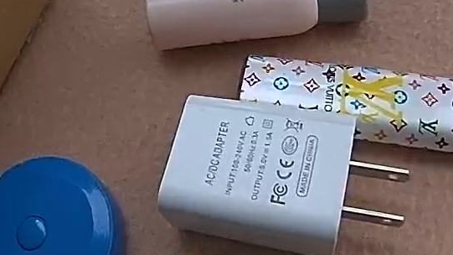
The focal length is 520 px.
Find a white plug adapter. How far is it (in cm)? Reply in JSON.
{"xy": [260, 185], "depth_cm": 12.4}
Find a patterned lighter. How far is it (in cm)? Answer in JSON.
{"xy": [378, 114], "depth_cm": 13.6}
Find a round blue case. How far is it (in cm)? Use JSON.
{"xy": [43, 240], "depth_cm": 14.3}
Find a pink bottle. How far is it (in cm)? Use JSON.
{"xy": [244, 9], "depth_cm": 15.6}
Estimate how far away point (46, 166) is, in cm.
15.3
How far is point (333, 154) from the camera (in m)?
0.122
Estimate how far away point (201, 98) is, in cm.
14.0
